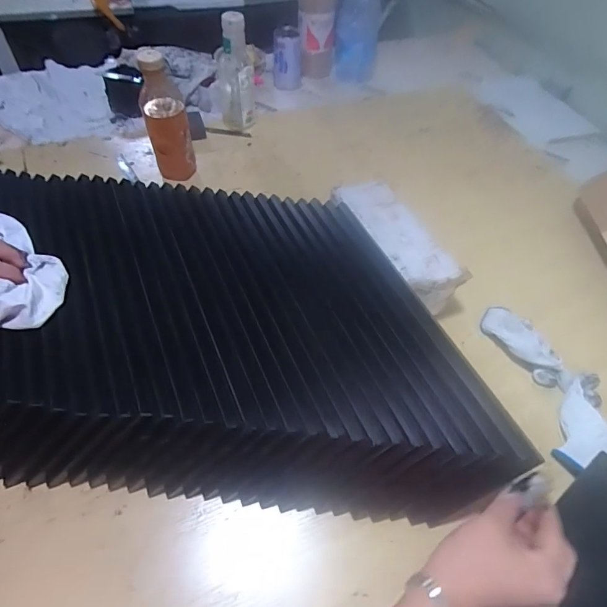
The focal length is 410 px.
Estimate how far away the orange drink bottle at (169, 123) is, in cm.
73.3
